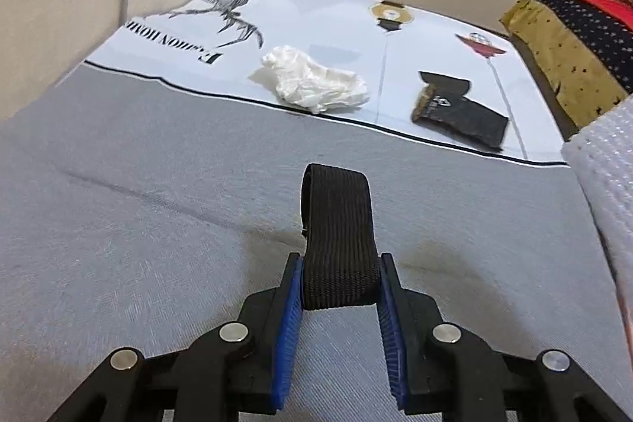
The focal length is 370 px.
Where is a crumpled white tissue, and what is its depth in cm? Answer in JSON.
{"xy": [312, 79], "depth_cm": 29.2}
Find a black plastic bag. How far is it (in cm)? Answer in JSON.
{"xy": [460, 117], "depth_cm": 31.1}
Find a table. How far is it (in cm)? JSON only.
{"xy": [104, 236], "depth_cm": 17.4}
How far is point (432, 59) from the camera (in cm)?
40.4
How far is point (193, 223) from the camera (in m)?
0.194
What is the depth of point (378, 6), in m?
0.497
